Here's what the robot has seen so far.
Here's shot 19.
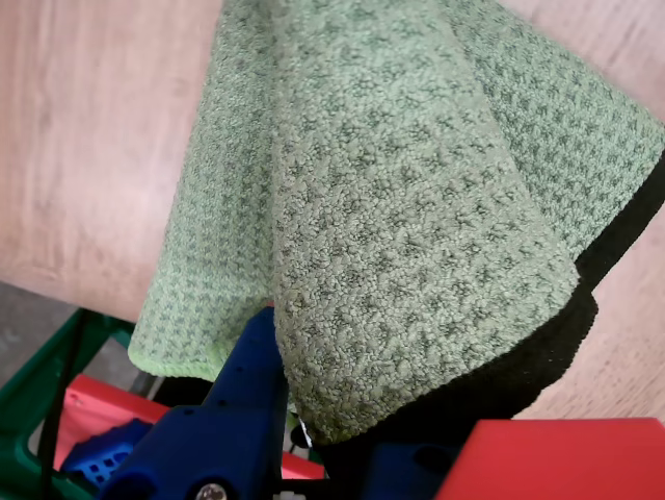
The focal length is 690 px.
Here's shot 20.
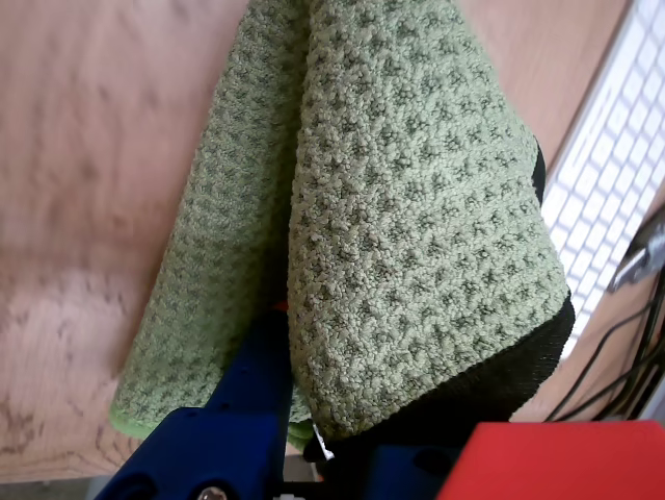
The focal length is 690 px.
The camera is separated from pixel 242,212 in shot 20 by 134 mm.
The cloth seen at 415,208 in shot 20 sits 101 mm from the camera.
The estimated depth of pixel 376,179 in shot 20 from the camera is 102 mm.
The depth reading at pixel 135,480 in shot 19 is 91 mm.
